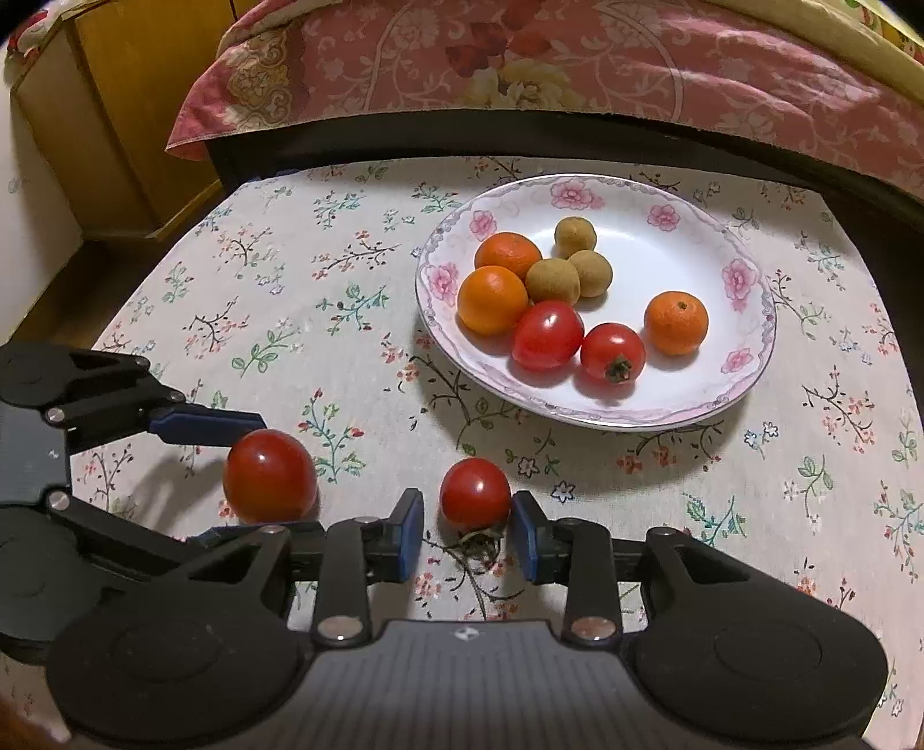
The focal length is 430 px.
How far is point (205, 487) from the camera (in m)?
0.189
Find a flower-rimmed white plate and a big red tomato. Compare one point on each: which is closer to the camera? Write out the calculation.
Flower-rimmed white plate: pixel (659, 243), depth: about 23.4 cm
Big red tomato: pixel (550, 332), depth: about 18.1 cm
Depths: 18.1 < 23.4
Closer: big red tomato
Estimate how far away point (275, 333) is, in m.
0.240
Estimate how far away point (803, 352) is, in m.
0.195
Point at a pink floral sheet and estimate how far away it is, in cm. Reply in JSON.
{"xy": [694, 63], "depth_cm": 20.1}
